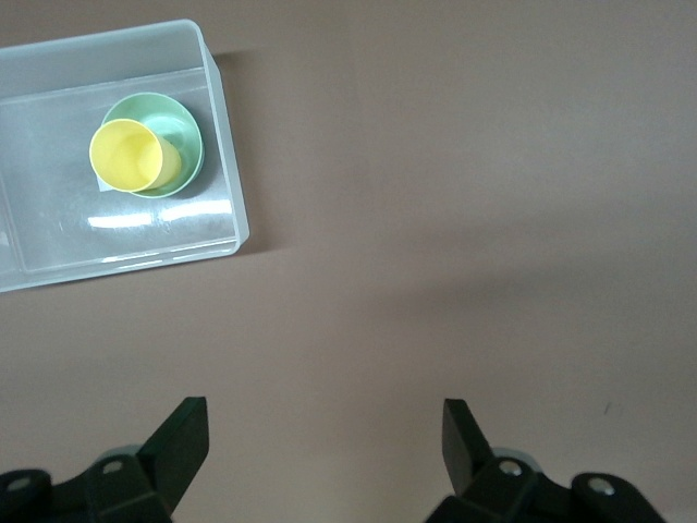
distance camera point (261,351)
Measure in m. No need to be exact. Roughly 0.56 metres
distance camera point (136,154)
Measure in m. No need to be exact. Roughly 0.50 metres
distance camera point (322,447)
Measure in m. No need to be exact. Roughly 0.58 metres
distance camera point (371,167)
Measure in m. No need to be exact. Roughly 0.54 metres
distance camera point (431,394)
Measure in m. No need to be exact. Roughly 0.58 metres
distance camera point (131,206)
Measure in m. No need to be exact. Roughly 0.54 metres
